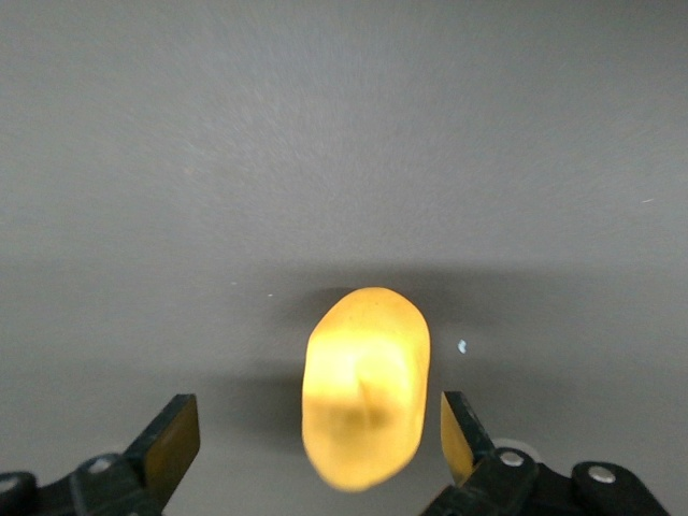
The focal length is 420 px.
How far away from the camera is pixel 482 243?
0.218m

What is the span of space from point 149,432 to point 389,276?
134 millimetres

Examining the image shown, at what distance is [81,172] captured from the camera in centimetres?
21.4

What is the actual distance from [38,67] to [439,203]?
0.702 feet

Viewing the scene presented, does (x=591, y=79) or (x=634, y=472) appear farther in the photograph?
(x=634, y=472)

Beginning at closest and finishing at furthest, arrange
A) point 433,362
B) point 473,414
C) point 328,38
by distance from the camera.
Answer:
point 473,414, point 328,38, point 433,362

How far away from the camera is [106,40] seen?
8.12 inches

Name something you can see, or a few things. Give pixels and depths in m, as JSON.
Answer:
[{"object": "potato", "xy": [367, 387], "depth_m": 0.166}]

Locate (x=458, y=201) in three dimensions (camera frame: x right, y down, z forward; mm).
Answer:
(57, -32, 216)

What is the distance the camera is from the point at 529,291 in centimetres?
22.1

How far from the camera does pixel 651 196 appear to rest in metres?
0.215

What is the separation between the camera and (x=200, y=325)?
0.224 metres

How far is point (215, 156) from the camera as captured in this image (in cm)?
21.3

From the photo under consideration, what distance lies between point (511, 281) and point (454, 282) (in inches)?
1.19

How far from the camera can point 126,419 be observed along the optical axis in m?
0.230

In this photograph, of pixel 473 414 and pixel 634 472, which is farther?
pixel 634 472

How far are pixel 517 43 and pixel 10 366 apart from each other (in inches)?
12.50

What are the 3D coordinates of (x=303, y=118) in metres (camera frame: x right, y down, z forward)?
(-0.022, -0.073, 0.211)
